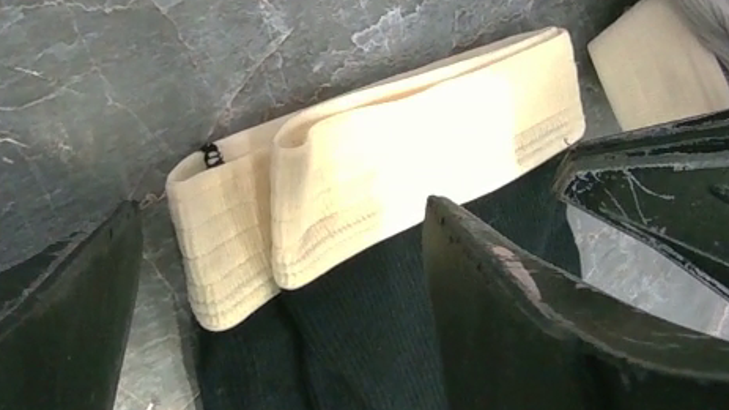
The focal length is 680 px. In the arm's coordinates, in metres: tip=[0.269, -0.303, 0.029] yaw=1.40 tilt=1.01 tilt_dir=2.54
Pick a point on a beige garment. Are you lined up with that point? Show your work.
Beige garment: pixel (323, 182)
Spot straight below the gripper: (260, 211)
Error right in the picture: about 0.016 m
Error up in the picture: about 0.006 m
Picture right, in the arm's axes = (cos(yaw), sin(yaw)) = (cos(1.40), sin(1.40)) = (0.170, 0.985)
Picture up, in the arm's axes = (-sin(yaw), cos(yaw)) = (-0.985, 0.170)
Move = error right * picture right + error up * picture up = 0.016 * (0.170, 0.985) + 0.006 * (-0.985, 0.170) = (-0.003, 0.017) m
Target = tip + move = (0.269, -0.303) + (-0.003, 0.017) = (0.266, -0.286) m
Length of the move = sqrt((-0.003)^2 + 0.017^2) = 0.017 m
Lined up (within 0.02 m)? 0.017 < 0.02, so yes
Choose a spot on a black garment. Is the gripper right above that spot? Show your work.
Black garment: pixel (323, 396)
Spot straight below the gripper: (260, 211)
Error right in the picture: about 0.019 m
Error up in the picture: about -0.047 m
Picture right, in the arm's axes = (cos(yaw), sin(yaw)) = (cos(1.40), sin(1.40)) = (0.170, 0.985)
Picture up, in the arm's axes = (-sin(yaw), cos(yaw)) = (-0.985, 0.170)
Move = error right * picture right + error up * picture up = 0.019 * (0.170, 0.985) + (-0.047) * (-0.985, 0.170) = (0.050, 0.011) m
Target = tip + move = (0.269, -0.303) + (0.050, 0.011) = (0.319, -0.292) m
Length of the move = sqrt(0.050^2 + 0.011^2) = 0.051 m
Lined up (within 0.02 m)? 0.051 >= 0.02, so no
